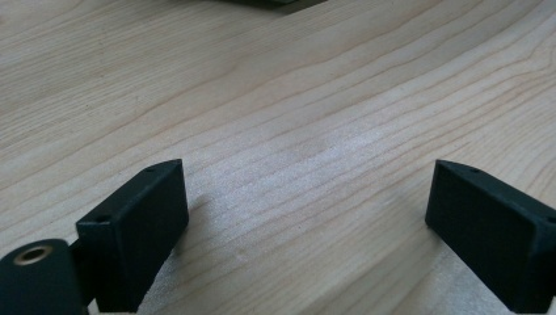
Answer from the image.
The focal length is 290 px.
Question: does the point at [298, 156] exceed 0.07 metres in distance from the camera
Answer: Yes

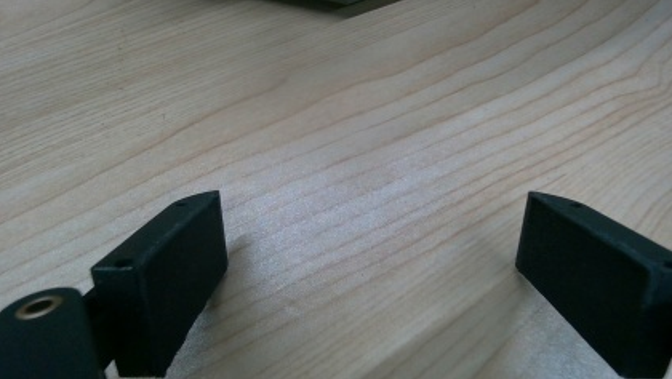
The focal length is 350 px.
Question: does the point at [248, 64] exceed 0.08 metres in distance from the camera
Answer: Yes

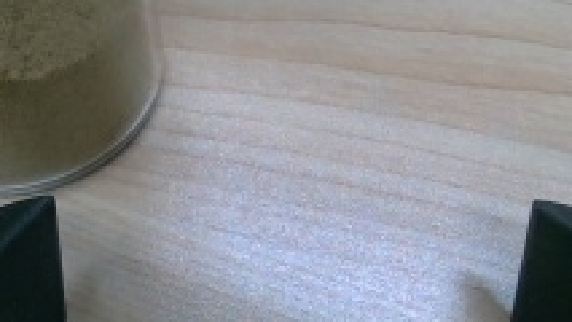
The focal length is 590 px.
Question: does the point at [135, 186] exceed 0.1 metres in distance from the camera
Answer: Yes

